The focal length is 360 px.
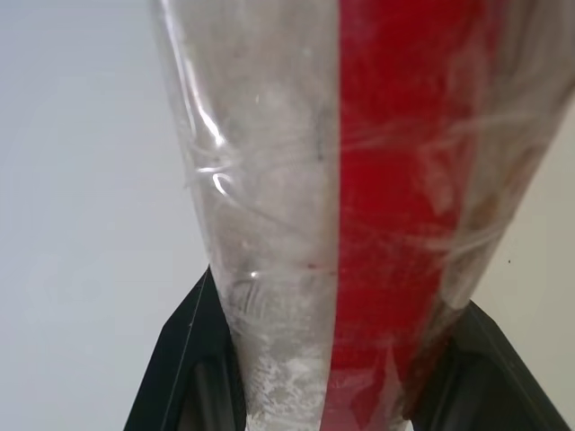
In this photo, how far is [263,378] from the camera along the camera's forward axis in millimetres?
69

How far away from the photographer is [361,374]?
64 millimetres

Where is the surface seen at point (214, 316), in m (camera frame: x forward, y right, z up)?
(0.067, -0.014, -0.019)

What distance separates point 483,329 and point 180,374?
0.185 ft

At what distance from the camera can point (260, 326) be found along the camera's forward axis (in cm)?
6.5

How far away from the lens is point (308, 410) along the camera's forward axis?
0.069 metres

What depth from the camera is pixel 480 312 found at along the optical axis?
0.233 feet

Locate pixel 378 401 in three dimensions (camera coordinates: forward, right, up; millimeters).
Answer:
(66, 17, -35)

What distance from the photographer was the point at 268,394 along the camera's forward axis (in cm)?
7.0

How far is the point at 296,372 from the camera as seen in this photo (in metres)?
0.066

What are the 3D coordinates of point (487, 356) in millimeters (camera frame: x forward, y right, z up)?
(63, 36, -25)

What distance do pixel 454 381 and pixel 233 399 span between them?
4.2cm

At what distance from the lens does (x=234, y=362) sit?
68 mm

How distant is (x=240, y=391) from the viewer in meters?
0.071
